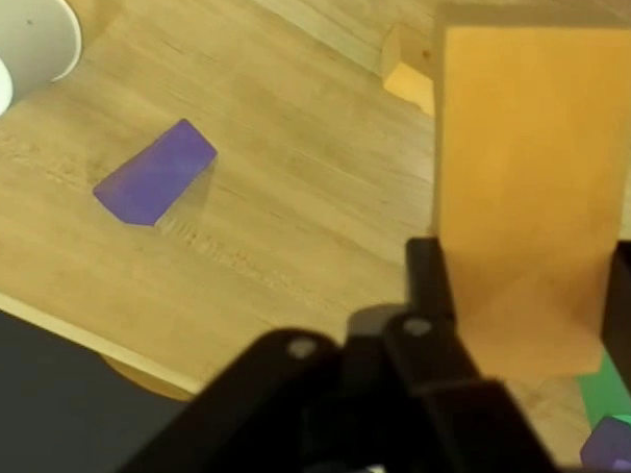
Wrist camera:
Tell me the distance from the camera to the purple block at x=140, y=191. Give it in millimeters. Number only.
563

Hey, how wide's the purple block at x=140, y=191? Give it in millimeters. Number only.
43

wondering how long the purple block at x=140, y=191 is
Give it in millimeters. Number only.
90

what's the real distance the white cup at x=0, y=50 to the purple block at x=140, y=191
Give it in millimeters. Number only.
147

